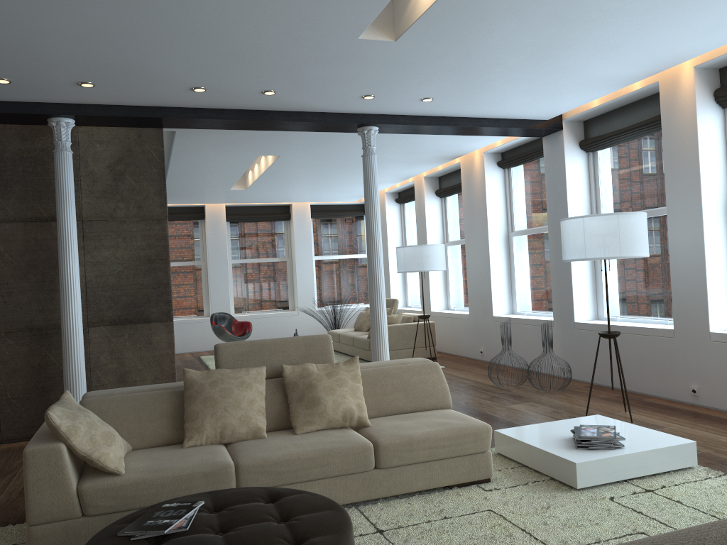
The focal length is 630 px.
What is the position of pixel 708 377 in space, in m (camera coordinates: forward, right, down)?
(5.53, 3.03, 0.92)

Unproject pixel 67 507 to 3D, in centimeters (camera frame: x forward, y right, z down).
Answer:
(308, -145, 115)

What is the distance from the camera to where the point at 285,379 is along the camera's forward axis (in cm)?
403

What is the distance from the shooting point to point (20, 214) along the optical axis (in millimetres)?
5777

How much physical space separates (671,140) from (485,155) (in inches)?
133

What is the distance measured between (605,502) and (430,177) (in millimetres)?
8017

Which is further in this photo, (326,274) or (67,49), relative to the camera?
(326,274)

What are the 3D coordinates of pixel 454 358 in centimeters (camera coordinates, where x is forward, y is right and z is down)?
(976, 140, 133)

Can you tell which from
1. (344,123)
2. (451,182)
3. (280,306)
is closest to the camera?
(344,123)

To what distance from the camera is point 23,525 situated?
3.58 metres

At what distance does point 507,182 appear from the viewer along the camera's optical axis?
8.99 meters

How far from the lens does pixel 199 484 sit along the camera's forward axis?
3.27 metres

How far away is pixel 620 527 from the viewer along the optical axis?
310 cm

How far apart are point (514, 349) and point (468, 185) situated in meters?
2.56

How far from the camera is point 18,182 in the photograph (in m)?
5.78

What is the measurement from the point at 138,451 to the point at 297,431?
915 millimetres

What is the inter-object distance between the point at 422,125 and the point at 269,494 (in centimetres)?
472

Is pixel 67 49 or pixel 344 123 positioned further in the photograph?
pixel 344 123

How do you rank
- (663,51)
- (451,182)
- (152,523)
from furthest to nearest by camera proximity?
(451,182)
(663,51)
(152,523)

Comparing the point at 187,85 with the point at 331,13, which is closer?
the point at 331,13

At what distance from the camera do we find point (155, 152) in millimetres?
6177

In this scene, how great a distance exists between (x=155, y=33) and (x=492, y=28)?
7.46 feet

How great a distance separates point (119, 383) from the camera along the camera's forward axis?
6013 mm
